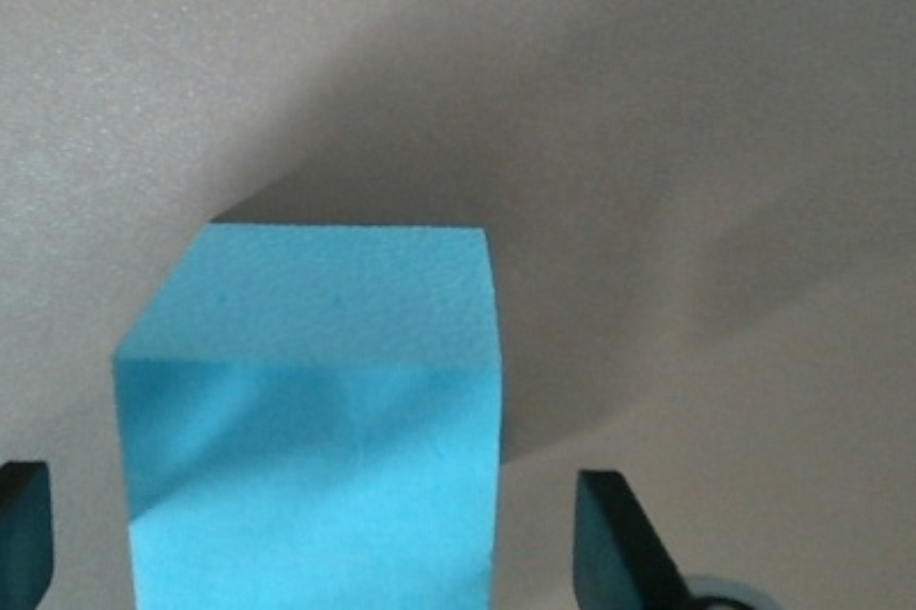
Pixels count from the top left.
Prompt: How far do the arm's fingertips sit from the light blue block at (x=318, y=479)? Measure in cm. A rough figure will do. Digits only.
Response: 3

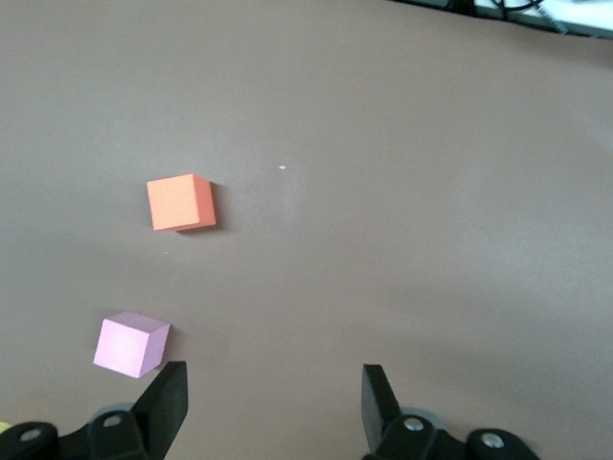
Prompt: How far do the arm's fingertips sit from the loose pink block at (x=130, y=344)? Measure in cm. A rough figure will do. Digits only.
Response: 39

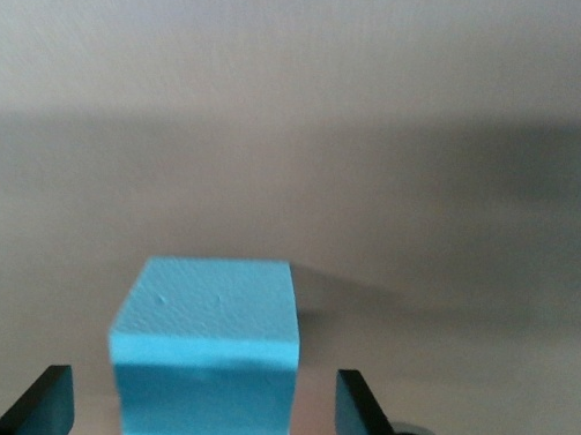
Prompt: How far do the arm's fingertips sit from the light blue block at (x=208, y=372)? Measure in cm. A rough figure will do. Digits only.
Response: 3

